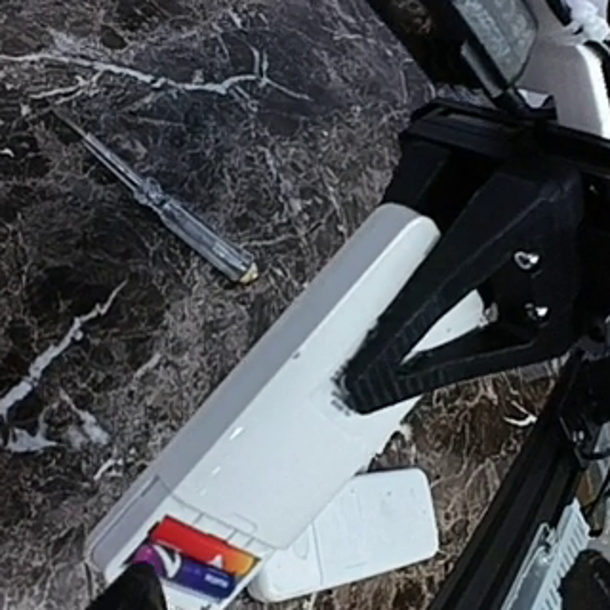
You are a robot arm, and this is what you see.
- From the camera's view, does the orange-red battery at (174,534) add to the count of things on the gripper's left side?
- Yes
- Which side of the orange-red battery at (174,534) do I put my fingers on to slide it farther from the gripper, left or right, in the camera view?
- Right
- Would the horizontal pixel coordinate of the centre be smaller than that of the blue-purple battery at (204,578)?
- No
